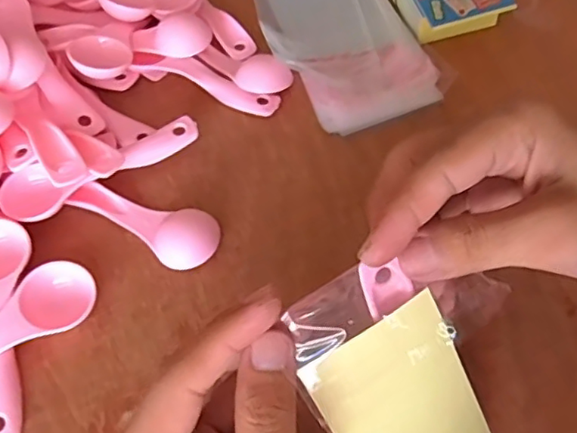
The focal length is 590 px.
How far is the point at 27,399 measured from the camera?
0.312m

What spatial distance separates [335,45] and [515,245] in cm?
24.3

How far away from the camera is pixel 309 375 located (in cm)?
22.8

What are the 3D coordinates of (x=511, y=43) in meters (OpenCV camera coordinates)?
(0.160, -0.125, 0.407)

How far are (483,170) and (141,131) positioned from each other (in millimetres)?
243

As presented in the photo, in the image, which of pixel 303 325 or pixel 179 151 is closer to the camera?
pixel 303 325

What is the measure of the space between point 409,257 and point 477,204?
0.165 ft

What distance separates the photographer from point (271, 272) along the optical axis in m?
0.332

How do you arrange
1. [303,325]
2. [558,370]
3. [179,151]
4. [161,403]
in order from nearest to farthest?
1. [161,403]
2. [303,325]
3. [558,370]
4. [179,151]

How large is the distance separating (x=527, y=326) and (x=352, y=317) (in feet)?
0.409

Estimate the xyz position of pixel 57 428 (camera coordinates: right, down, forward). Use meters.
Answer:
(-0.112, 0.104, 0.304)

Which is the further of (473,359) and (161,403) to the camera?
(473,359)

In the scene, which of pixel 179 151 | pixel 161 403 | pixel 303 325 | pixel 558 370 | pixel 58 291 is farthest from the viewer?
pixel 179 151

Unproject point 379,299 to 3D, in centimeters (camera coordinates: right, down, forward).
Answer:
(3.6, 3.3, 23.1)

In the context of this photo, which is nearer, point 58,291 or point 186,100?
point 58,291

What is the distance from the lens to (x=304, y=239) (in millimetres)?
342

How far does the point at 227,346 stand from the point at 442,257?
0.084 m

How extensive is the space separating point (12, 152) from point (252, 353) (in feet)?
0.711

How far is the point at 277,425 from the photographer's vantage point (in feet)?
0.666

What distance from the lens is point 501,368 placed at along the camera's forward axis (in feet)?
0.955

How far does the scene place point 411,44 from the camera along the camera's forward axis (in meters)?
0.395

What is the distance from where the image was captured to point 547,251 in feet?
0.657

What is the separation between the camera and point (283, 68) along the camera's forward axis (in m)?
0.395
